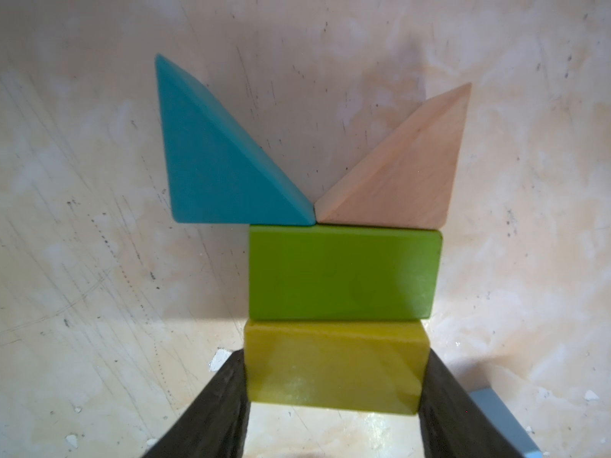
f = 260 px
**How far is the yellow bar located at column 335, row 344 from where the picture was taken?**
roughly 7.9 cm

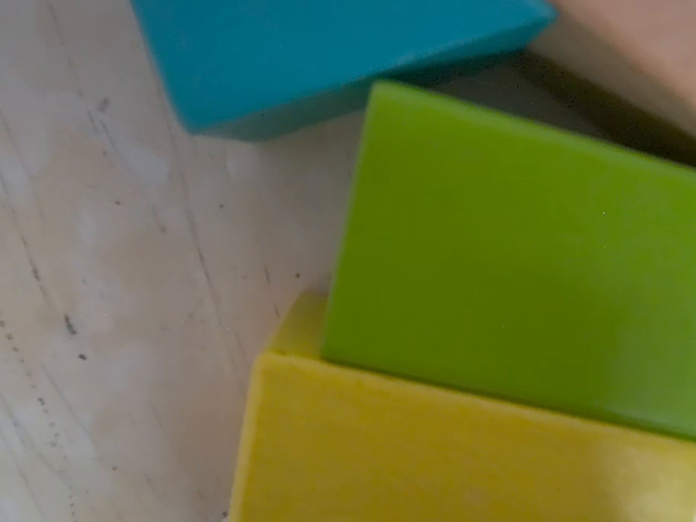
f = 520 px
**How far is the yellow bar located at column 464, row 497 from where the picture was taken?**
roughly 5.9 cm

